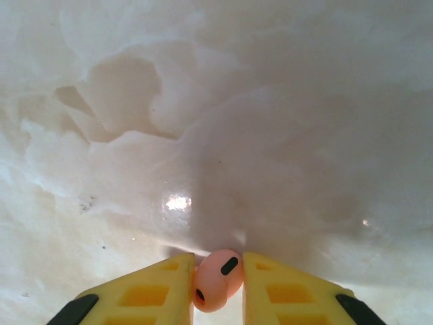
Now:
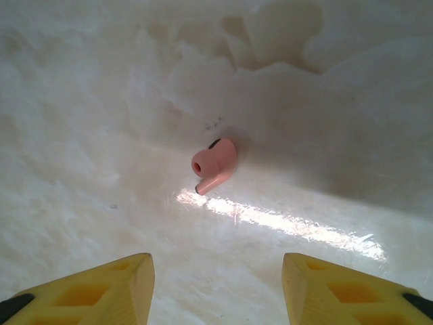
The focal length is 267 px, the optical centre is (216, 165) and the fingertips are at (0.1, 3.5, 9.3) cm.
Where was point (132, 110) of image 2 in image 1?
[4, 197]
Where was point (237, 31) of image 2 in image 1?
[75, 102]
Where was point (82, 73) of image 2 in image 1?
out of view
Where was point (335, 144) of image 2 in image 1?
[218, 212]
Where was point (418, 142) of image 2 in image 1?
[304, 201]
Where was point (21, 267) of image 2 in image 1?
out of view
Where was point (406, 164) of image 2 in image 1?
[299, 226]
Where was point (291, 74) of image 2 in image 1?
[147, 143]
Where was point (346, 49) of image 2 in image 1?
[194, 108]
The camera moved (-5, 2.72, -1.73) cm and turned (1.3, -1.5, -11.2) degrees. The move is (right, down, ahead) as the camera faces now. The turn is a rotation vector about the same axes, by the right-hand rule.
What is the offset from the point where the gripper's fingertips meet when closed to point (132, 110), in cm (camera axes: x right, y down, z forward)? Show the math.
In image 1: (4, 197)
Lens distortion: small
With the camera's turn undone = (4, 197) rotated by (-1.3, 1.5, 11.2) degrees = (12, 162)
Shift in x = 12 − 132 = -120 px
Pixels from centre = 12 − 216 = -204 px
Depth = (focal length × move right − pixels from centre × move ahead) ÷ shift = (267 × (-5) − (-204) × (-1.73)) ÷ (-120) = (-1335 − 352.92) ÷ (-120) = -1687.92 ÷ (-120) = 14.1 cm
Right of the camera = (x − centre x) × depth ÷ focal length = (132 − 216) × 14.1 ÷ 267 = -4.4 cm
Down from the camera = (y − centre y) × depth ÷ focal length = (110 − 165) × 14.1 ÷ 267 = -2.9 cm
Offset = (right, down, depth) − fingertips = (-4.4, -2.9, 14.1) − (0.1, 3.5, 9.3) = (-4.5, -6.4, 4.8) cm
Between the fingers? no
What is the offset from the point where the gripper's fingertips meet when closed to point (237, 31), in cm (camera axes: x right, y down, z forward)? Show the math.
In image 1: (75, 102)
Lens distortion: small
With the camera's turn undone = (75, 102) rotated by (-1.3, 1.5, 11.2) degrees = (99, 84)
Shift in x = 99 − 237 = -138 px
Pixels from centre = 99 − 216 = -117 px
Depth = (focal length × move right − pixels from centre × move ahead) ÷ shift = (267 × (-5) − (-117) × (-1.73)) ÷ (-138) = (-1335 − 202.41) ÷ (-138) = -1537.41 ÷ (-138) = 11.1 cm
Right of the camera = (x − centre x) × depth ÷ focal length = (237 − 216) × 11.1 ÷ 267 = 0.9 cm
Down from the camera = (y − centre y) × depth ÷ focal length = (31 − 165) × 11.1 ÷ 267 = -5.6 cm
Offset = (right, down, depth) − fingertips = (0.9, -5.6, 11.1) − (0.1, 3.5, 9.3) = (0.8, -9.1, 1.8) cm
Between the fingers? no
